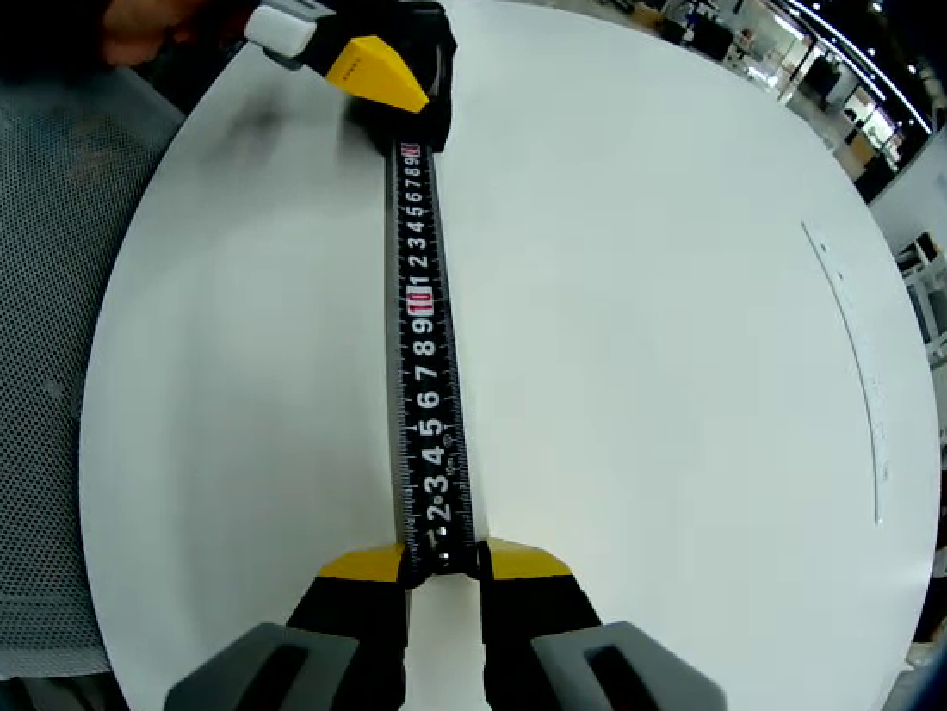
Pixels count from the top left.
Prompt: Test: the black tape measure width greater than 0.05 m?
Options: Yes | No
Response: No

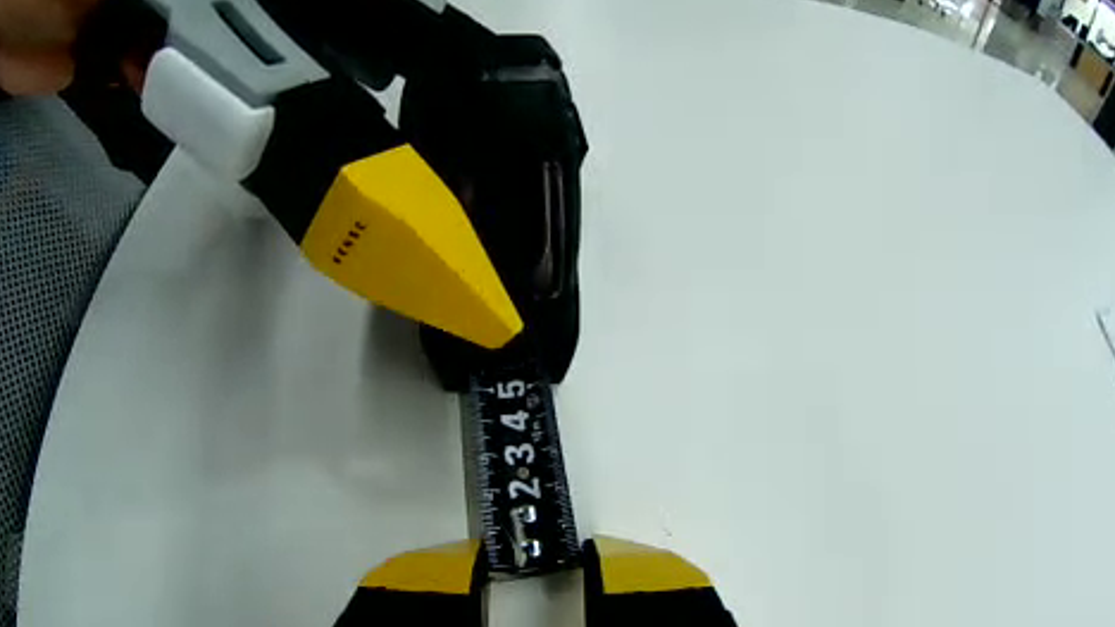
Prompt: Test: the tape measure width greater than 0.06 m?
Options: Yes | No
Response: No

